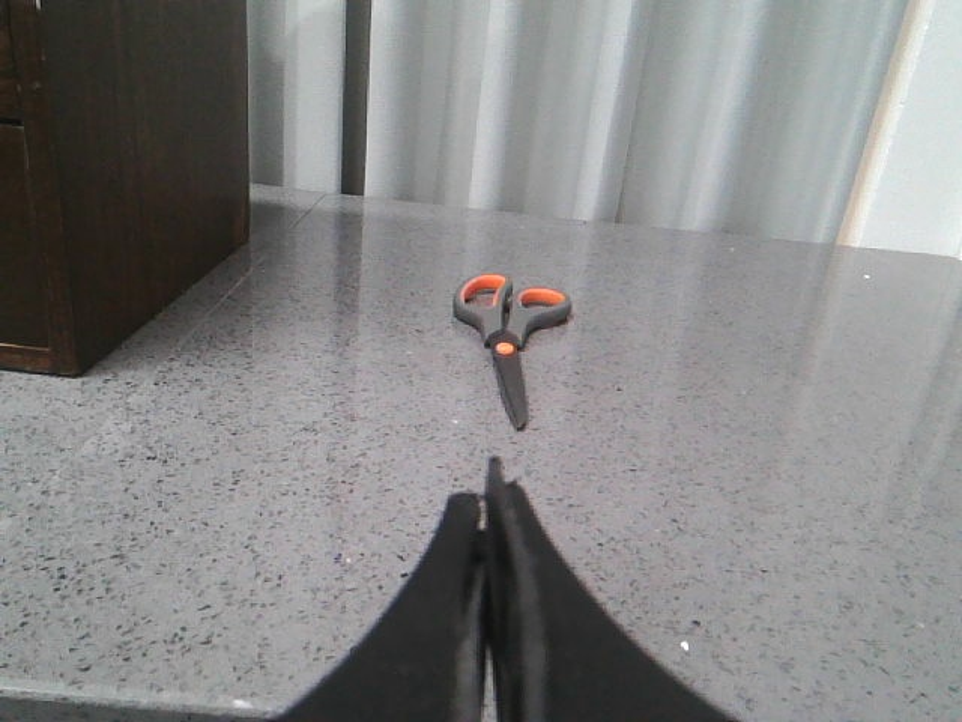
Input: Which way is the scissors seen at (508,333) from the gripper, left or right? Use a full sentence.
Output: To reach the scissors seen at (508,333), the hand has to go right.
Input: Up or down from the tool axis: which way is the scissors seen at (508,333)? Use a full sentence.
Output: In the gripper's own frame, the vertical direction toward the scissors seen at (508,333) is down.
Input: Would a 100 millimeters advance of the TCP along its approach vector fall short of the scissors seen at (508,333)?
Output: Yep
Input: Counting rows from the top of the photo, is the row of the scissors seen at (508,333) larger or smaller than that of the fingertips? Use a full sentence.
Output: The row number is smaller for the scissors seen at (508,333).
